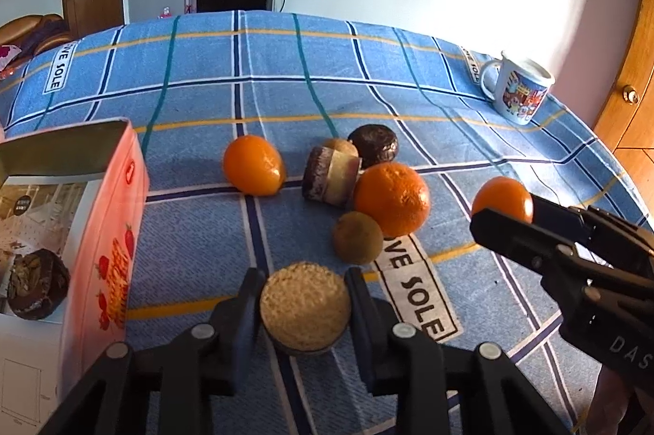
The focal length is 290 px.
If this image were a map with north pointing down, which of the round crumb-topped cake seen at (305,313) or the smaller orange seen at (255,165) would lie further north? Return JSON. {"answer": "the round crumb-topped cake"}
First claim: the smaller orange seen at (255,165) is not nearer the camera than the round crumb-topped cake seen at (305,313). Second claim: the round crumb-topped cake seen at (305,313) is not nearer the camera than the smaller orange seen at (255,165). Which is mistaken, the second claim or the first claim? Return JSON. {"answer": "the second claim"}
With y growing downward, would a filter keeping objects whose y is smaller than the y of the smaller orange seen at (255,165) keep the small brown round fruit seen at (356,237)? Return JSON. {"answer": "no"}
